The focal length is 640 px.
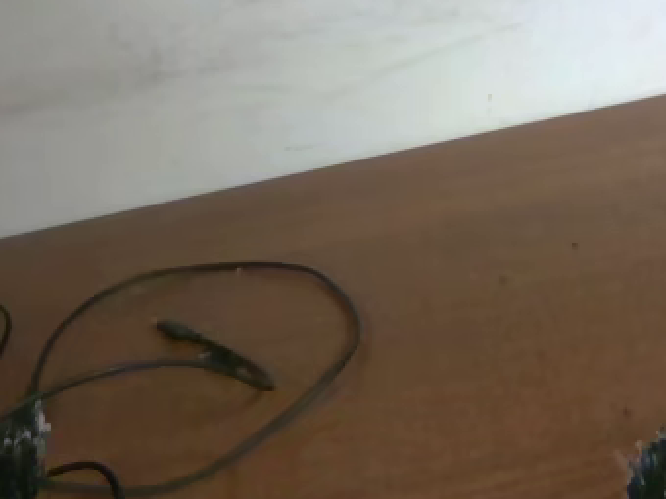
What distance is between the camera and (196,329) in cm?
44.3

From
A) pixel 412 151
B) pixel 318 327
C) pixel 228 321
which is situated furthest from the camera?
pixel 412 151

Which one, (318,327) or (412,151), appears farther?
(412,151)

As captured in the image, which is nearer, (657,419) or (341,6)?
(657,419)

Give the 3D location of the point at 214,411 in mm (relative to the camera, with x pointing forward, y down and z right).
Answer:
(366, 93, -68)

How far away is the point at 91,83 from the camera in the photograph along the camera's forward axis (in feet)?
1.940

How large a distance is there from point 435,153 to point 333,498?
0.381 metres

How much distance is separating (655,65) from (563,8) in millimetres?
109

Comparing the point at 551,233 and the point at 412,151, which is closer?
the point at 551,233

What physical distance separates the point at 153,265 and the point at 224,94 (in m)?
0.176

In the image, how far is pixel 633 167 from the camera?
49.5 cm

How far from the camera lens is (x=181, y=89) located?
0.595 metres

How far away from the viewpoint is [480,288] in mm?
408

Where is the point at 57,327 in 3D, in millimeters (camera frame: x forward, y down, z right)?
(482, 59, -207)

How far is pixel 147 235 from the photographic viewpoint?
58.9cm

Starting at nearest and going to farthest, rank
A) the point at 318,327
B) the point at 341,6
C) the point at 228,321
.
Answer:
1. the point at 318,327
2. the point at 228,321
3. the point at 341,6

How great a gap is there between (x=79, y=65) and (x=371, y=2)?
27.1 centimetres

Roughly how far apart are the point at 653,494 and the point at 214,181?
0.582 m

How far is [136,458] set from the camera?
13.71 inches

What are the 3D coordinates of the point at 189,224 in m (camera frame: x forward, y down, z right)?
(0.591, -0.024, -0.132)

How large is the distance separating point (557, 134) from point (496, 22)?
115mm

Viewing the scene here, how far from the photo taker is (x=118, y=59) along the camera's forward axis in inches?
22.88

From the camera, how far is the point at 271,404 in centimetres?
36.1
